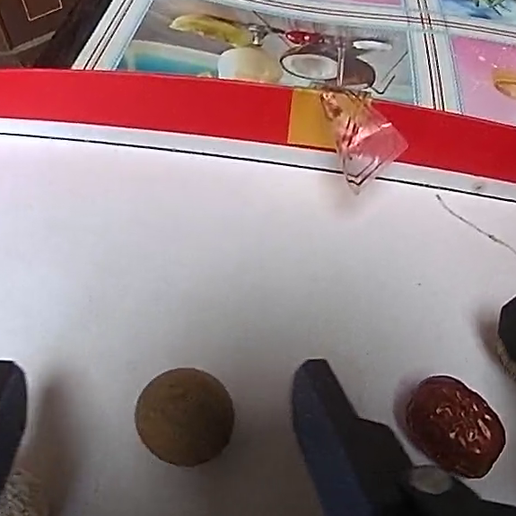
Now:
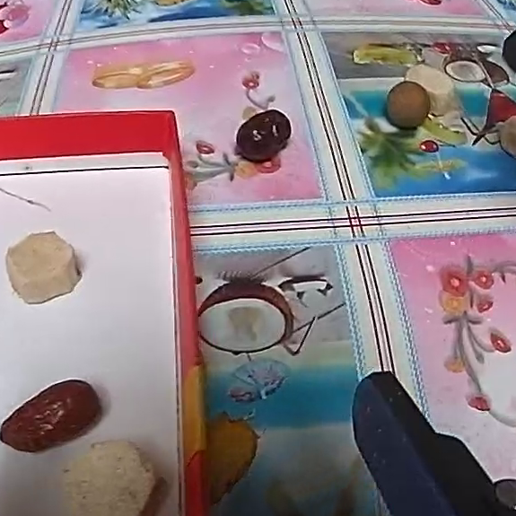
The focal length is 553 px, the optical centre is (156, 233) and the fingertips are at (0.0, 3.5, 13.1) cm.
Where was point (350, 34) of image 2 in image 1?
out of view
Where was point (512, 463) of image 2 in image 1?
out of view
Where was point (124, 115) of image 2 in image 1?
out of view
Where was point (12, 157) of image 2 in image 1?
[476, 173]
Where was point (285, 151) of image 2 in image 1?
out of view
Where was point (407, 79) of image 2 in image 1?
out of view
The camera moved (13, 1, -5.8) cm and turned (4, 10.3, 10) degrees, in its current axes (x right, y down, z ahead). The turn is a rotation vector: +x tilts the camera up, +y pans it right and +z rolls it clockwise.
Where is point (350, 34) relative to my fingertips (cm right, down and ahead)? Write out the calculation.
Match in image 1: out of view, so can't triangulate
Estimated depth ≈ 28.9 cm
Right of the camera ≈ 11.1 cm
Down from the camera ≈ -11.4 cm
From the fingertips = (right, down, depth) − fingertips = (11.1, -11.4, 28.9) − (0.0, 3.5, 13.1) = (11.1, -14.9, 15.8) cm
If I closed now, would that point be between the fingertips? no
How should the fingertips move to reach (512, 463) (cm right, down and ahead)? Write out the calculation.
Match in image 1: out of view, so can't triangulate
Estimated depth ≈ 14.0 cm
Right of the camera ≈ 11.5 cm
Down from the camera ≈ 7.4 cm
From the fingertips = (right, down, depth) − fingertips = (11.5, 7.4, 14.0) − (0.0, 3.5, 13.1) = (11.5, 3.9, 0.9) cm
If I closed now, would that point be between the fingertips? no
